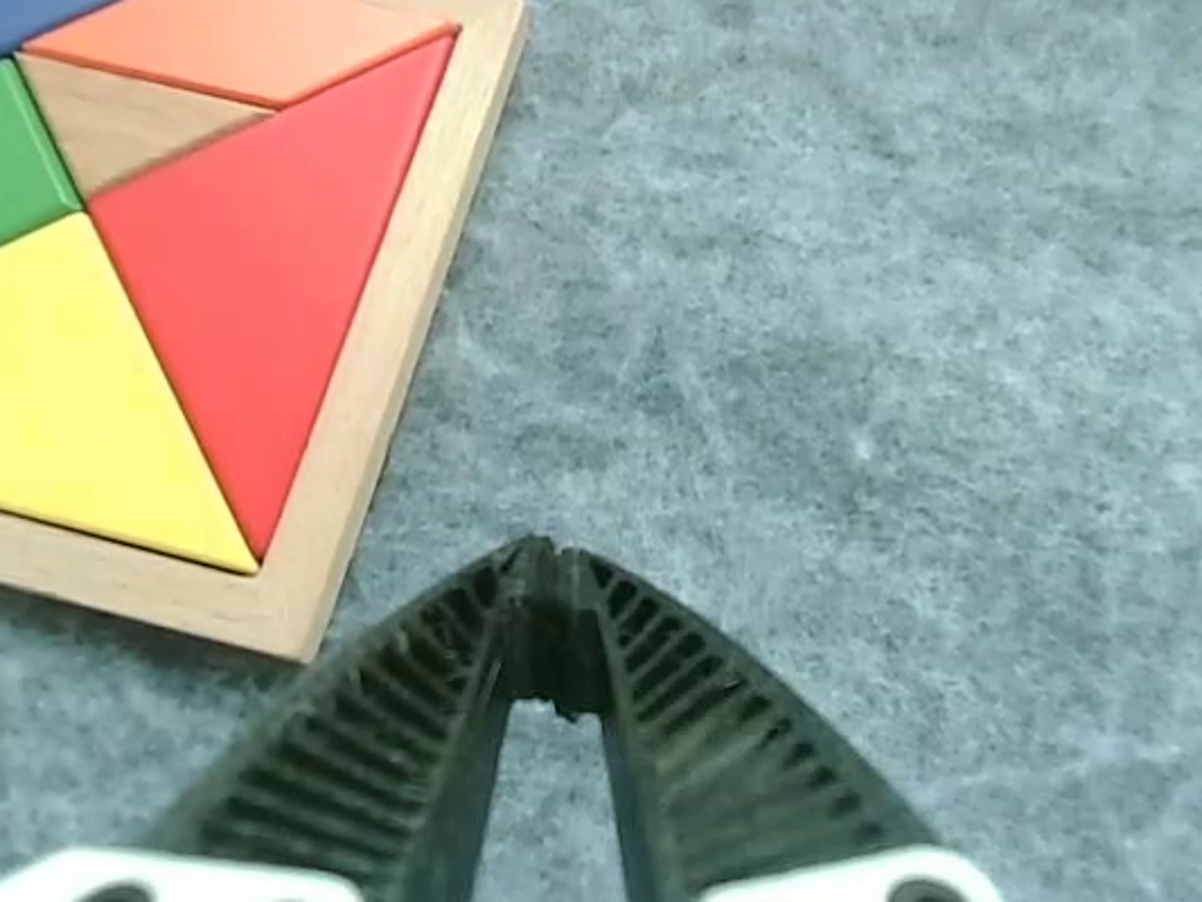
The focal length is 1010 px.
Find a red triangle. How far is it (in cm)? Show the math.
Pixel: (246, 264)
Edge pixels: (94, 197), (360, 297)
Size in the image = √((360 - 94)² + (297 - 197)²) = 284 px
True size ≈ 4.7 cm
Depth = focal length × true size / size in the image = 1010 × 4.7 / 284 = 16.7 cm
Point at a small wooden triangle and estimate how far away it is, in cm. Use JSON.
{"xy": [111, 125], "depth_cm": 17.0}
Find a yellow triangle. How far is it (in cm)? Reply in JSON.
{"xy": [37, 400], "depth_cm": 15.3}
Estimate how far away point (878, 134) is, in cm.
18.7
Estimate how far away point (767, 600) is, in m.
0.156
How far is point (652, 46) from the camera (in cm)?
19.3
